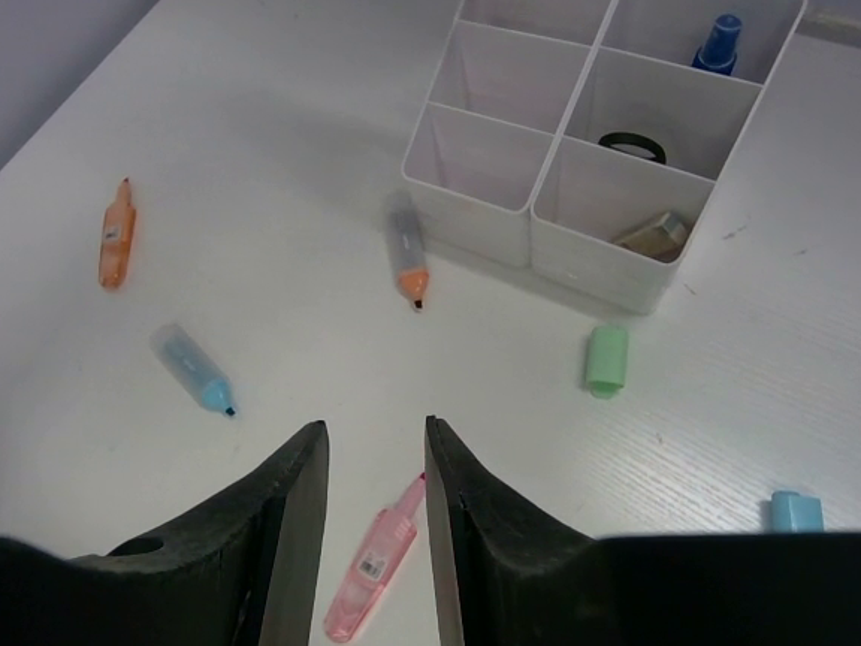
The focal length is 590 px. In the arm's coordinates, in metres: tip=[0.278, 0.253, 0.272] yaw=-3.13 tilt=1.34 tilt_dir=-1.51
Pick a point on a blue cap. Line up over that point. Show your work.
Blue cap: pixel (797, 513)
Spot straight below the gripper: (476, 561)
Error right in the image ≈ 0.178 m
Error up in the image ≈ 0.015 m
Image right, in the arm's axes = (cos(yaw), sin(yaw)) = (cos(-3.13), sin(-3.13)) = (-1.000, -0.012)
Image up, in the arm's axes = (-sin(yaw), cos(yaw)) = (0.012, -1.000)
Move = error right · image right + error up · image up = 0.178 · (-1.000, -0.012) + 0.015 · (0.012, -1.000) = (-0.178, -0.017) m
Target = tip + move = (0.278, 0.253) + (-0.178, -0.017) = (0.100, 0.236) m
Distance to move = √((-0.178)² + (-0.017)²) = 0.179 m
Lined up before the move (within 0.02 m)? 0.179 ≥ 0.02, so no
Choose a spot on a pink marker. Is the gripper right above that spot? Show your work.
Pink marker: pixel (387, 540)
Spot straight below the gripper: (476, 561)
Error right in the image ≈ -0.054 m
Error up in the image ≈ 0.013 m
Image right, in the arm's axes = (cos(yaw), sin(yaw)) = (cos(-3.13), sin(-3.13)) = (-1.000, -0.012)
Image up, in the arm's axes = (-sin(yaw), cos(yaw)) = (0.012, -1.000)
Move = error right · image right + error up · image up = -0.054 · (-1.000, -0.012) + 0.013 · (0.012, -1.000) = (0.054, -0.012) m
Target = tip + move = (0.278, 0.253) + (0.054, -0.012) = (0.332, 0.241) m
Distance to move = √(0.054² + (-0.012)²) = 0.055 m
Lined up (within 0.02 m)? 0.055 ≥ 0.02, so no
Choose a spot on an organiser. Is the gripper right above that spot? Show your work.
Organiser: pixel (514, 181)
Spot straight below the gripper: (476, 561)
Error right in the image ≈ 0.049 m
Error up in the image ≈ 0.247 m
Image right, in the arm's axes = (cos(yaw), sin(yaw)) = (cos(-3.13), sin(-3.13)) = (-1.000, -0.012)
Image up, in the arm's axes = (-sin(yaw), cos(yaw)) = (0.012, -1.000)
Move = error right · image right + error up · image up = 0.049 · (-1.000, -0.012) + 0.247 · (0.012, -1.000) = (-0.046, -0.248) m
Target = tip + move = (0.278, 0.253) + (-0.046, -0.248) = (0.232, 0.005) m
Distance to move = √((-0.046)² + (-0.248)²) = 0.252 m
Lined up (within 0.02 m)? 0.252 ≥ 0.02, so no
